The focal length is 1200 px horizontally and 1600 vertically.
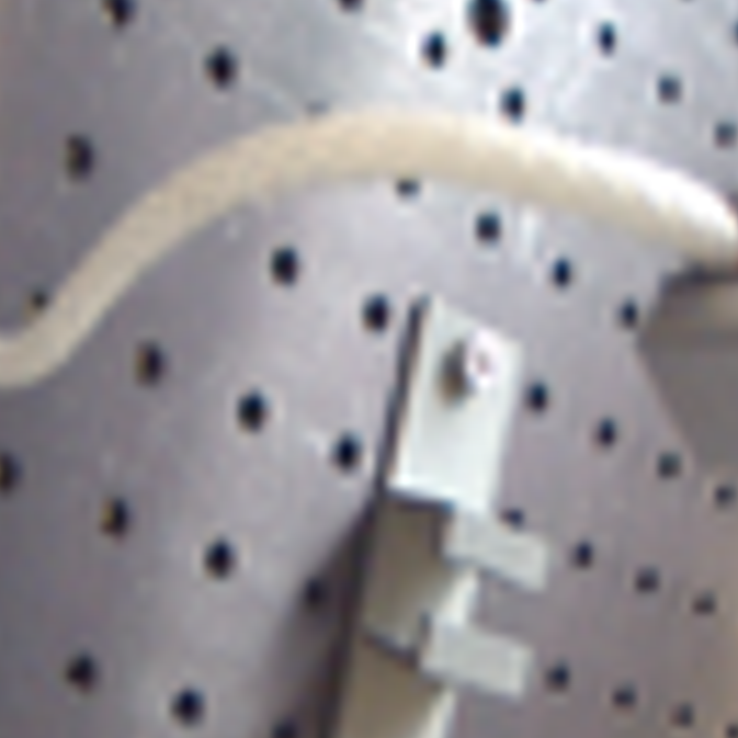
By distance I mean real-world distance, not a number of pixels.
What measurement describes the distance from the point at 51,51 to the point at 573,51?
0.13 meters

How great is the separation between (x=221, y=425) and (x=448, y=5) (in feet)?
0.30

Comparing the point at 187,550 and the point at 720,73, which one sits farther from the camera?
the point at 720,73

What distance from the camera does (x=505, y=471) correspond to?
28.7 cm

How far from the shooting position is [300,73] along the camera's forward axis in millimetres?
255

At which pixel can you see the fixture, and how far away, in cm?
[425, 573], 26.5 cm

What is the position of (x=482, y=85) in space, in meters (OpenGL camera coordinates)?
(0.027, 0.051, -0.280)

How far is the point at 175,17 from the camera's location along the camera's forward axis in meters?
0.24

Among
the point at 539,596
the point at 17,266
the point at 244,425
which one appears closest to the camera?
the point at 17,266

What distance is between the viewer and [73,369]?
0.755ft

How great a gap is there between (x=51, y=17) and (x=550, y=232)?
0.13 metres

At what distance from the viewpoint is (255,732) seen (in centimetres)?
25.4

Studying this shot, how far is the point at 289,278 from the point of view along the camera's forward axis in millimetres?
262

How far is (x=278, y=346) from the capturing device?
0.832 ft

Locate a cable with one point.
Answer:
(334, 153)

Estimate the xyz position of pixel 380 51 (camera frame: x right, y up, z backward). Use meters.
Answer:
(0.002, 0.054, -0.265)

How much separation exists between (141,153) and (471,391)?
0.09 m

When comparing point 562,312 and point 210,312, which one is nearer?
point 210,312

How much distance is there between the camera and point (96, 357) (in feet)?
0.76
